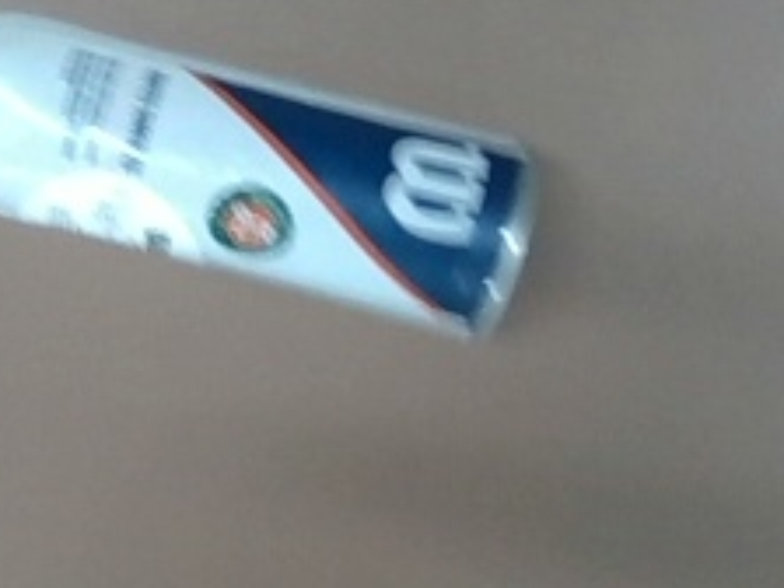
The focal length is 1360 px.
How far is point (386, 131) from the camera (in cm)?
48.0
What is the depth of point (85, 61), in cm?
47.9
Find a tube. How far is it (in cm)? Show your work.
Position in the image: (236, 169)
Edge pixels: (206, 268), (256, 79)
Span in the image = sqrt((256 - 206)**2 + (268 - 79)**2) = 196 px
Actual span ~ 7.0 cm
Distance from the camera = focal length * actual span / span in the image = 1360 * 7.0 / 196 = 48.6 cm
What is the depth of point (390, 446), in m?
0.563
